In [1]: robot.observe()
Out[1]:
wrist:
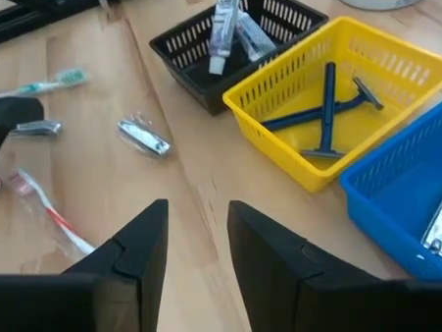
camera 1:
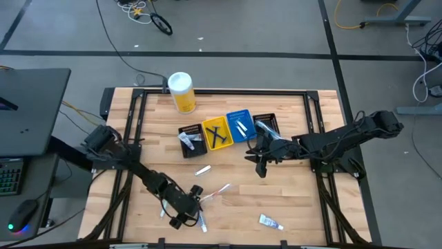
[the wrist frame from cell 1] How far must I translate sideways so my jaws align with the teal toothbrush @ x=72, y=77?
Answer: Left: 5.8in.
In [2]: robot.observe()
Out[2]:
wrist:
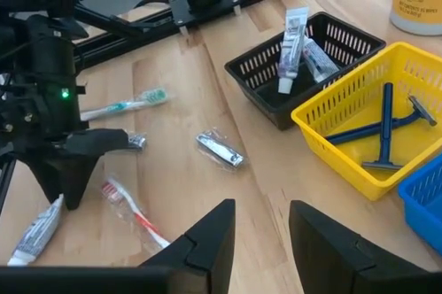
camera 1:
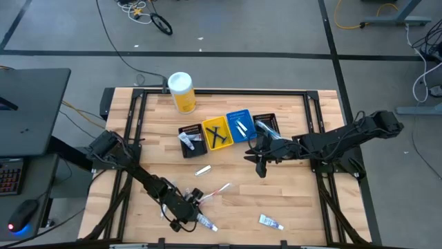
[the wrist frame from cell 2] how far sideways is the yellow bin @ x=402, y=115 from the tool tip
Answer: Right: 6.6in.
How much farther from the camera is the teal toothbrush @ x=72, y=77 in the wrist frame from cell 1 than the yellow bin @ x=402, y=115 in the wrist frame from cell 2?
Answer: 4.4in.
